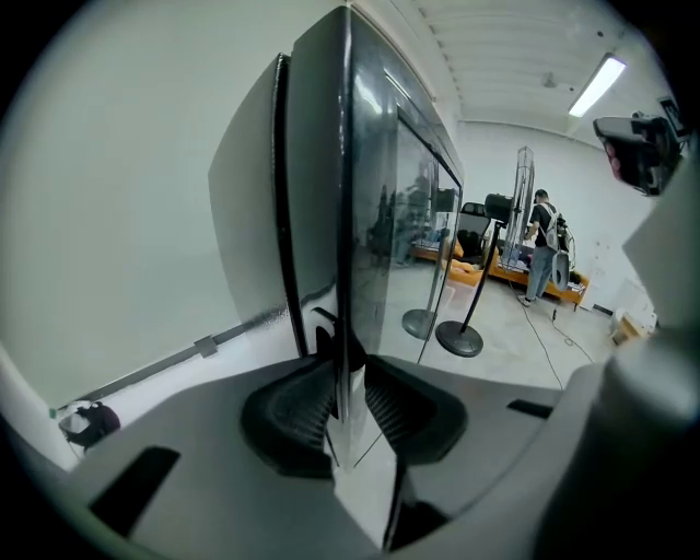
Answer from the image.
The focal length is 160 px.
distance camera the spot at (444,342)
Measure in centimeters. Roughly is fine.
111 cm

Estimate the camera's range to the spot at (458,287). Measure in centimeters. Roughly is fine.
154 cm

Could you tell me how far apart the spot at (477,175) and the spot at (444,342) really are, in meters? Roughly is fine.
2.45 m

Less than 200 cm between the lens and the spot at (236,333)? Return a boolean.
True

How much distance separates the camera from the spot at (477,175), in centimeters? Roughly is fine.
186 cm

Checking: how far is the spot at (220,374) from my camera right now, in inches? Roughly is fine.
20 in

